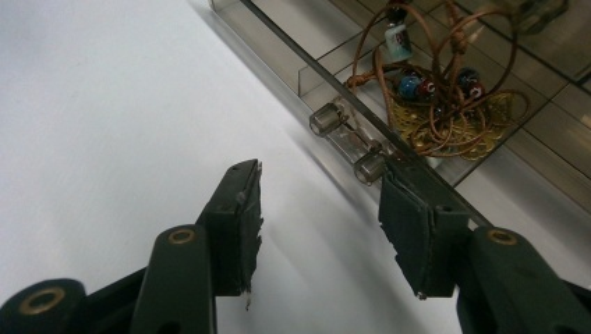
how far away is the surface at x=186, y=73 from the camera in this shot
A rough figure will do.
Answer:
15cm
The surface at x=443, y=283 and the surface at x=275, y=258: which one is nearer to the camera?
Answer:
The surface at x=443, y=283
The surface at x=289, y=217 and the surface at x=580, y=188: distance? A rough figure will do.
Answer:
12cm
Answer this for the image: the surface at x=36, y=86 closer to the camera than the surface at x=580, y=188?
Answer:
No
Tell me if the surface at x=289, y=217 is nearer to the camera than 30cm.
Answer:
Yes
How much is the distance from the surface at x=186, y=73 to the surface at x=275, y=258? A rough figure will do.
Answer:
10cm
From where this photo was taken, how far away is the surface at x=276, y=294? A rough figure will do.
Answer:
11cm
